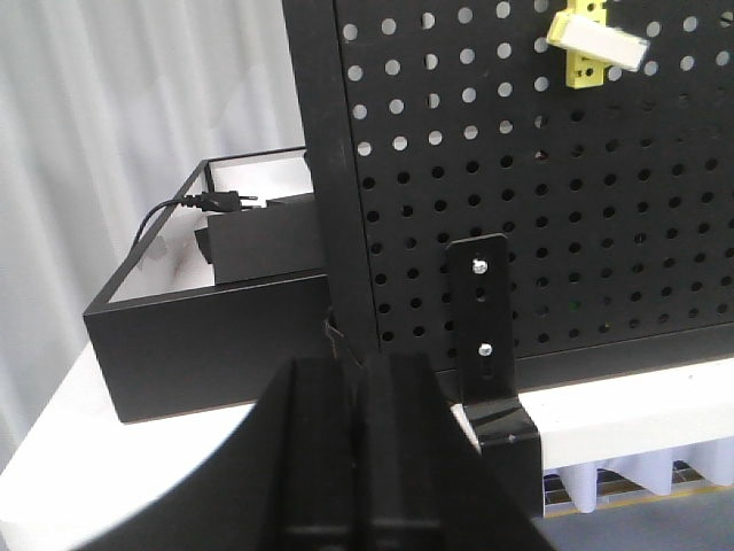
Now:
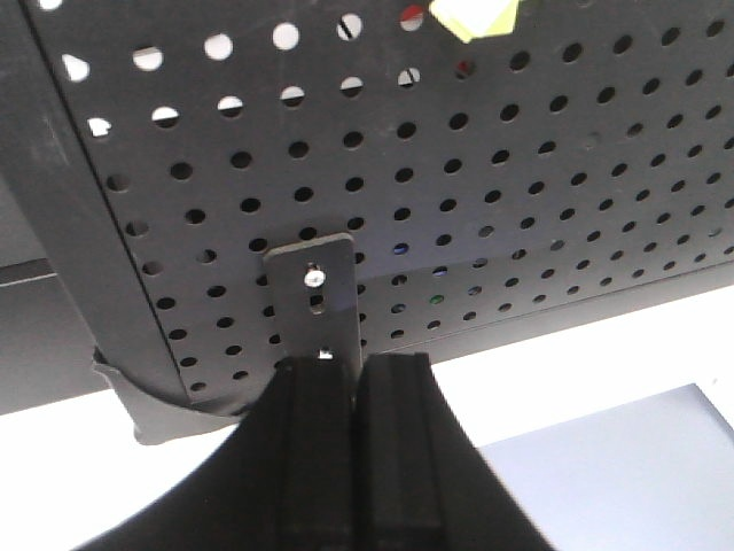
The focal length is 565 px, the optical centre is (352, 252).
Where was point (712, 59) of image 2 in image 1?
out of view
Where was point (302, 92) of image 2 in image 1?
[476, 129]
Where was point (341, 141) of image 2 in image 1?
[499, 162]
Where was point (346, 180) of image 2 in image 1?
[502, 191]
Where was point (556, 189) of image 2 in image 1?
[658, 210]
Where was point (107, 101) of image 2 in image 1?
[371, 132]
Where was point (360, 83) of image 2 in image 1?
[510, 124]
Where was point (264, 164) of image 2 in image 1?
[451, 176]
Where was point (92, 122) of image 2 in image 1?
[362, 144]
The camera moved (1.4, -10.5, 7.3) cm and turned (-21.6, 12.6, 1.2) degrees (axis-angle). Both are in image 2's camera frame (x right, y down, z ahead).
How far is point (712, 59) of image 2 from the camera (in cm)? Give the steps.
Same point in image 1: out of view, so can't triangulate
Depth ≈ 17.7 cm
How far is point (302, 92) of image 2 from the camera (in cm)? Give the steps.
Same point in image 1: (476, 129)
Lens distortion: small
Corrected for the turn = (476, 129) rotated by (21.6, -12.6, -1.2) degrees = (353, -123)
Shift in y = -123 − 92 = -215 px
Pixels from centre = -123 − 252 = -375 px
Depth = (focal length × move down − pixels from centre × move ahead) / shift = (565 × (-10.5) − (-375) × 7.3) / (-215) = (-5932.5 − (-2737.5)) / (-215) = -3195 / (-215) = 14.9 cm
